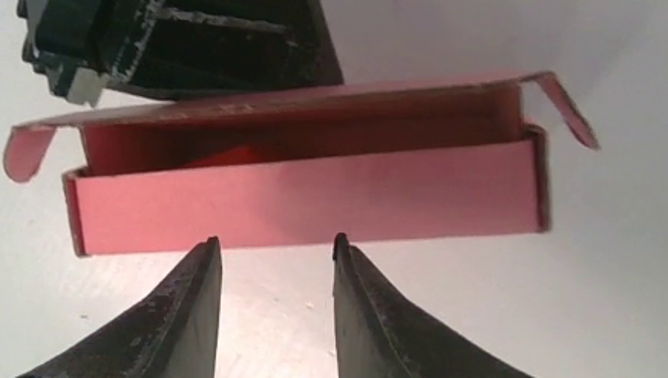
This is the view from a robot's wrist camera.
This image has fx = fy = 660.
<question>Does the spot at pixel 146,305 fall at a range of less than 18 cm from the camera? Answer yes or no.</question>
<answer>Yes</answer>
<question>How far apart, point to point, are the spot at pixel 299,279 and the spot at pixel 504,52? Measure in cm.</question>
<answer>11.2 cm</answer>
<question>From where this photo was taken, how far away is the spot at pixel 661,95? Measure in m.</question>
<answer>0.231 m</answer>
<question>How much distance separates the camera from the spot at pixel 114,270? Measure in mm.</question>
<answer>269 mm</answer>
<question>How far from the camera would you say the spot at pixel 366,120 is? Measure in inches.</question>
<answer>7.4 in</answer>
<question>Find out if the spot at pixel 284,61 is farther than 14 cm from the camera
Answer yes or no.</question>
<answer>Yes</answer>
